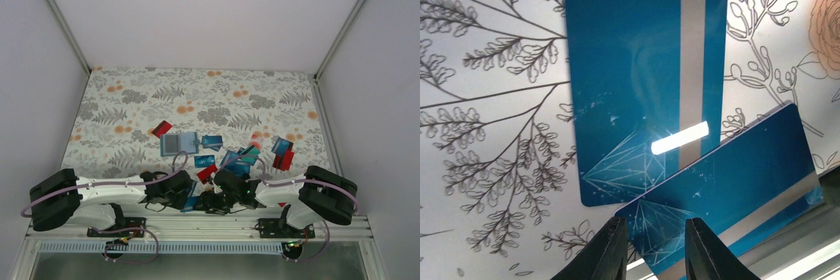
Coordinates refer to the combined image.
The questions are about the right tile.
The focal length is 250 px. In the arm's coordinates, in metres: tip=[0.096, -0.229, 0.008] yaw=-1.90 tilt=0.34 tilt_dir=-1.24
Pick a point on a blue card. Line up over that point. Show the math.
Blue card: at (730, 175)
Going straight down, the gripper lands at: (654, 223)
Gap right in the picture ≈ 0.032 m
Gap up in the picture ≈ 0.016 m
Picture right, in the arm's axes = (cos(yaw), sin(yaw)) = (cos(-1.90), sin(-1.90)) = (-0.323, -0.946)
Picture up, in the arm's axes = (-sin(yaw), cos(yaw)) = (0.946, -0.323)
Move = gap right × picture right + gap up × picture up = 0.032 × (-0.323, -0.946) + 0.016 × (0.946, -0.323) = (0.005, -0.035) m
New position = tip + move = (0.096, -0.229) + (0.005, -0.035) = (0.101, -0.264) m
Length of the move = √(0.005² + (-0.035)²) = 0.035 m
Lined up before the move (within 0.02 m)? 0.035 ≥ 0.02, so no
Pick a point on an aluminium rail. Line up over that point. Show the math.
Aluminium rail: at (812, 245)
Going straight down, the gripper lands at: (654, 223)
Gap right in the picture ≈ 0.082 m
Gap up in the picture ≈ -0.026 m
Picture right, in the arm's axes = (cos(yaw), sin(yaw)) = (cos(-1.90), sin(-1.90)) = (-0.323, -0.946)
Picture up, in the arm's axes = (-sin(yaw), cos(yaw)) = (0.946, -0.323)
Move = gap right × picture right + gap up × picture up = 0.082 × (-0.323, -0.946) + (-0.026) × (0.946, -0.323) = (-0.051, -0.069) m
New position = tip + move = (0.096, -0.229) + (-0.051, -0.069) = (0.045, -0.298) m
Length of the move = √((-0.051)² + (-0.069)²) = 0.086 m
Lined up before the move (within 0.02 m)? 0.086 ≥ 0.02, so no
